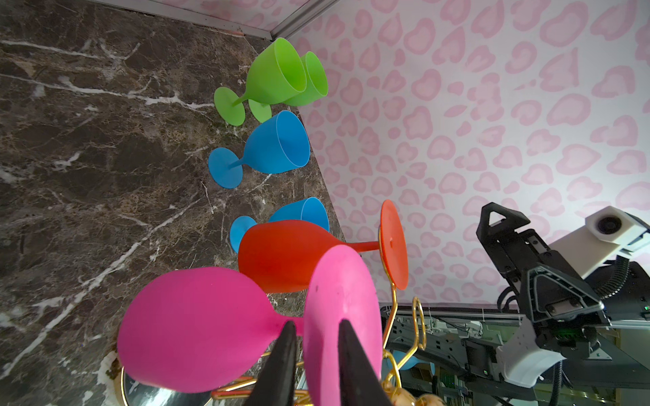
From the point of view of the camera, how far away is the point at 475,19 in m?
0.522

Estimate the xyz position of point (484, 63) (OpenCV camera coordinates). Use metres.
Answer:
(0.408, -0.314, 0.547)

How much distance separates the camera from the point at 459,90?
23.20 inches

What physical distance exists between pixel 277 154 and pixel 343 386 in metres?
0.292

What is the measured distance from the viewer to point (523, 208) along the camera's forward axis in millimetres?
639

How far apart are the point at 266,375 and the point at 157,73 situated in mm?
444

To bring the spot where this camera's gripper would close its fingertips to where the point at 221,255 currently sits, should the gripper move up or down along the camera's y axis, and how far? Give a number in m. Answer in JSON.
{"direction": "down", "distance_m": 0.035}

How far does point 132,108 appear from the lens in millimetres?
321

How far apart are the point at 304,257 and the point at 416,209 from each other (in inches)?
25.14

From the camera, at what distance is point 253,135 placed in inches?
13.59

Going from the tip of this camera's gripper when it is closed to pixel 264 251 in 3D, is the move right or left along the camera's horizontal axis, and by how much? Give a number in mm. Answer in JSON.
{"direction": "left", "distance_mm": 54}

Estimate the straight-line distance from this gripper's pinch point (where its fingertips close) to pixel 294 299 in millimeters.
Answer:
473

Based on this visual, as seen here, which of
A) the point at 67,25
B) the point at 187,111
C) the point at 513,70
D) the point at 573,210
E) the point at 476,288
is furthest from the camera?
the point at 476,288

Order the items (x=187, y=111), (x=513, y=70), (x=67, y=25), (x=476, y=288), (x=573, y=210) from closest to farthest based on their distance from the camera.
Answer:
(x=67, y=25) < (x=187, y=111) < (x=513, y=70) < (x=573, y=210) < (x=476, y=288)

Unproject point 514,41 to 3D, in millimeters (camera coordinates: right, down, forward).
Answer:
(448, -341, 513)

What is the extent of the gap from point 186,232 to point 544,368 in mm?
660

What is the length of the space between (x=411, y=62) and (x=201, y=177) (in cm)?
58.6

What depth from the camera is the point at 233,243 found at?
420mm

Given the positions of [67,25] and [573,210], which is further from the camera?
[573,210]

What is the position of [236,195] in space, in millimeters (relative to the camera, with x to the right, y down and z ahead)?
(-157, -13, 446)

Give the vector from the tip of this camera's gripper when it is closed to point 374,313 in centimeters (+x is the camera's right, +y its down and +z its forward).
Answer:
(3.5, 0.9, 3.8)

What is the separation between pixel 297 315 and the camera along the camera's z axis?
53.7 centimetres

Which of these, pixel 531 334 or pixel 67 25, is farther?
pixel 531 334

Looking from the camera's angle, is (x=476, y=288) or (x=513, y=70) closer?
(x=513, y=70)

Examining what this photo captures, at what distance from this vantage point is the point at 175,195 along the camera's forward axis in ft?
1.147

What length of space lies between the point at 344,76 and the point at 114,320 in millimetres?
715

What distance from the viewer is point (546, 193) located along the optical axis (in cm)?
60.5
